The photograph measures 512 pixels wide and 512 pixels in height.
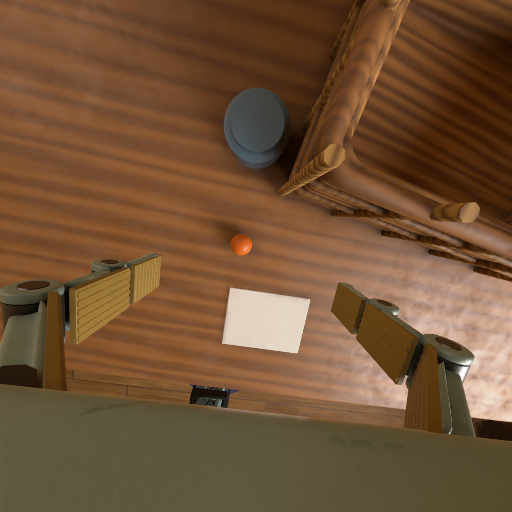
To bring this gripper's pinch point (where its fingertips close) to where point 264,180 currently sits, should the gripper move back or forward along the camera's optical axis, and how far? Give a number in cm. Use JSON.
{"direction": "forward", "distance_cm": 18.5}

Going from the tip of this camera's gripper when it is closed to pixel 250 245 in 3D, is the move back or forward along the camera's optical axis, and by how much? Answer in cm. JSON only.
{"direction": "forward", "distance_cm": 18.1}

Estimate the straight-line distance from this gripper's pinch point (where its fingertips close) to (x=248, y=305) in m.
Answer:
0.249

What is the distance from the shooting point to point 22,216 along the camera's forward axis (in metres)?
0.388

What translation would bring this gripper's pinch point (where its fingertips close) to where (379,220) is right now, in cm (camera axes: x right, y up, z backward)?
(20.1, 8.4, -11.1)

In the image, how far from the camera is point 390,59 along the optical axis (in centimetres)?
33.0

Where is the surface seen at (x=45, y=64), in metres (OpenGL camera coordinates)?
(-0.360, 0.327, -0.336)

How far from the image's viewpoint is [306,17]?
0.329 m

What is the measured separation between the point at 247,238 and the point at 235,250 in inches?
1.28

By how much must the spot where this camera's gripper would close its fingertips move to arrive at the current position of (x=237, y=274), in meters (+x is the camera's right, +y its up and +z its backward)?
(-0.033, -0.012, -0.224)

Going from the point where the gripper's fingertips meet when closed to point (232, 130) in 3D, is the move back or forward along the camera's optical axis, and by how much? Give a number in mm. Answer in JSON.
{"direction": "forward", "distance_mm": 111}

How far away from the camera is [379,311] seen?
13.9 cm

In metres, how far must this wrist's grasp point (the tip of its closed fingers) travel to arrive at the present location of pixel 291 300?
0.260

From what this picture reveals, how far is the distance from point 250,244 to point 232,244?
0.034m

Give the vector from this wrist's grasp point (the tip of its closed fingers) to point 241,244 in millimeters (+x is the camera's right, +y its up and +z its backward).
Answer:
(-21, 50, -170)

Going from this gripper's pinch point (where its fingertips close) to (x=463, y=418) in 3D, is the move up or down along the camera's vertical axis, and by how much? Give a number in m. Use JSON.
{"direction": "down", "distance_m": 0.032}

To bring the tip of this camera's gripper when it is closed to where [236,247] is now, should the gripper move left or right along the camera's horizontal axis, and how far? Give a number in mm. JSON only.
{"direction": "left", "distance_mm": 30}

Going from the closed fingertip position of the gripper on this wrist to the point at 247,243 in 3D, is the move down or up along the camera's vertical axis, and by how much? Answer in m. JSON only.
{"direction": "up", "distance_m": 0.052}

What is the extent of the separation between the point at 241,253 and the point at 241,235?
0.034m

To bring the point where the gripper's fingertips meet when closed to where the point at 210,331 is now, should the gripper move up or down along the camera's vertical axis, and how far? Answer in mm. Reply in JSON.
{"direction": "down", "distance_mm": 145}
